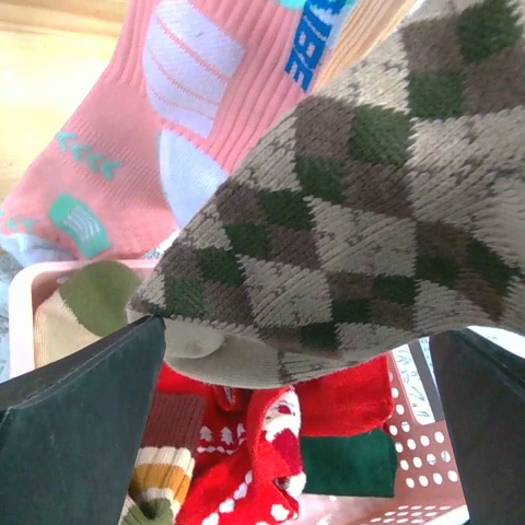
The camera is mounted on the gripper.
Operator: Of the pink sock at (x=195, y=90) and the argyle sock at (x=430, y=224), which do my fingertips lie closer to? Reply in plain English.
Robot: The argyle sock — that one's closer.
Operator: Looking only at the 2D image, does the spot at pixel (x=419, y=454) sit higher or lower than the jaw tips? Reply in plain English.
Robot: The spot at pixel (x=419, y=454) is lower in the 2D image.
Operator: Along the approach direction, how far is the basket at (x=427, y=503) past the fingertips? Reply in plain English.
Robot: I'd say 12 mm.
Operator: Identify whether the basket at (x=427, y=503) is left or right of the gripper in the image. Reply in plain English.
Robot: Right.
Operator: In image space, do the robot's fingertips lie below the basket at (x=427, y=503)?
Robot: No.
